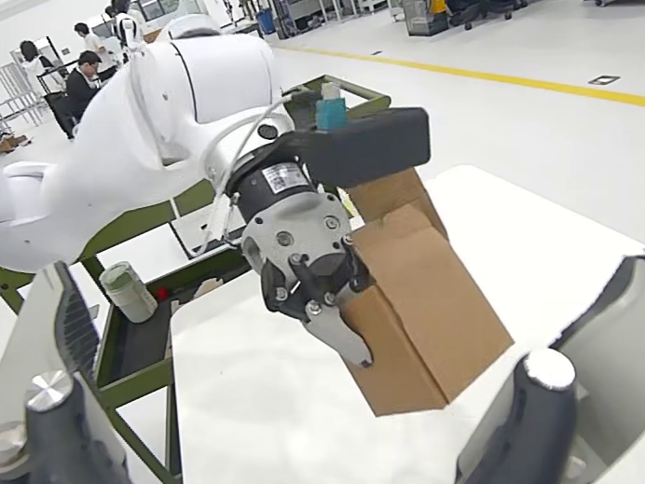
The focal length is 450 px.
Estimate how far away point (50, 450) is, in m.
0.07
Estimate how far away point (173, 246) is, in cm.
249.5
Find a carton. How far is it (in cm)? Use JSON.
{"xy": [432, 311], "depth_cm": 28.1}
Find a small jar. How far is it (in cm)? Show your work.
Position in the image: (128, 288)
Endpoints: (109, 267), (147, 319)
Size in the image = √((147 − 109)² + (319 − 267)²) = 64 px
Real size ≈ 14.6 cm
Depth = focal length × real size / size in the image = 450 × 14.6 / 64 = 102.7 cm
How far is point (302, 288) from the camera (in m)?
0.29
